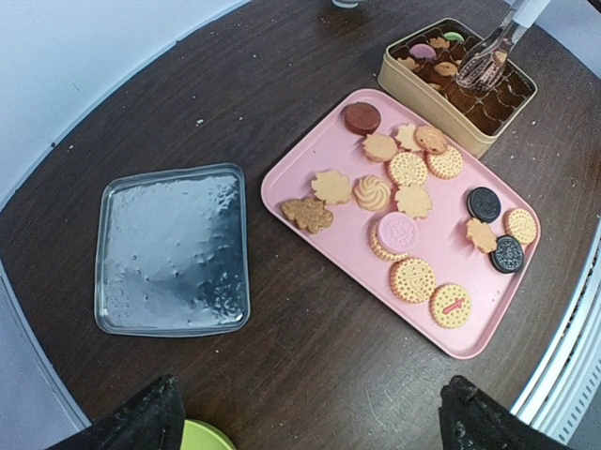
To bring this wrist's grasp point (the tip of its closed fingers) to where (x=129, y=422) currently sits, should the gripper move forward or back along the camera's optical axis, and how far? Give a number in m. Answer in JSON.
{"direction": "back", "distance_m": 0.031}

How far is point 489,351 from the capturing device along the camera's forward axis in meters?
0.301

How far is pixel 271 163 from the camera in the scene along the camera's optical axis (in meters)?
0.362

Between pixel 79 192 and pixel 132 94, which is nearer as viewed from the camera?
pixel 79 192

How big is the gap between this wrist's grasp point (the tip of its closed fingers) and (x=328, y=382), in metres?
0.222

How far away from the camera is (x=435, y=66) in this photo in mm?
363

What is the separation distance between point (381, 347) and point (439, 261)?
0.369 feet

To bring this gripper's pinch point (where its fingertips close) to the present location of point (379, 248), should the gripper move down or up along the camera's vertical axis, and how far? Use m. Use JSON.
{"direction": "up", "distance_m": 0.038}

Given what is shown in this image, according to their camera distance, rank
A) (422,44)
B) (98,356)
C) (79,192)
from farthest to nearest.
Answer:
1. (422,44)
2. (79,192)
3. (98,356)

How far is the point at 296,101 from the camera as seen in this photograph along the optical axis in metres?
0.389

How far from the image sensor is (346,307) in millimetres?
315

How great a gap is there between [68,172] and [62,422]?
0.341 meters

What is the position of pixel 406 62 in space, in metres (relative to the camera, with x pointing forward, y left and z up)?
(0.364, -0.129, 0.229)

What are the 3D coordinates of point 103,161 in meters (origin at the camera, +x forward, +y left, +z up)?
(0.363, 0.279, 0.099)

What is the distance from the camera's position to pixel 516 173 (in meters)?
0.368

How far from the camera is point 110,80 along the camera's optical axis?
40.4 centimetres

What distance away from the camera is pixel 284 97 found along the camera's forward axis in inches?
15.44

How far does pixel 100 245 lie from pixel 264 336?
0.223m

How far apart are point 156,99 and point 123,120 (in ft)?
0.186

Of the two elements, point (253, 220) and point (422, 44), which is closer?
point (253, 220)

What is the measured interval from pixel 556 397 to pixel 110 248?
58.3cm

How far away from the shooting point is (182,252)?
325mm

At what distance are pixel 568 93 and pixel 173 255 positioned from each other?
2.391 feet

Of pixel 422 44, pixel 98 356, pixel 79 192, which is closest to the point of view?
pixel 98 356

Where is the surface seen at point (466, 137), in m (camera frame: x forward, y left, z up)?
(0.340, -0.192, 0.118)

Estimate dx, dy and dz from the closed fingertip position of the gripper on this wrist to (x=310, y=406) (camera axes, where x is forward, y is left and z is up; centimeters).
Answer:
(19.2, -0.1, -11.9)
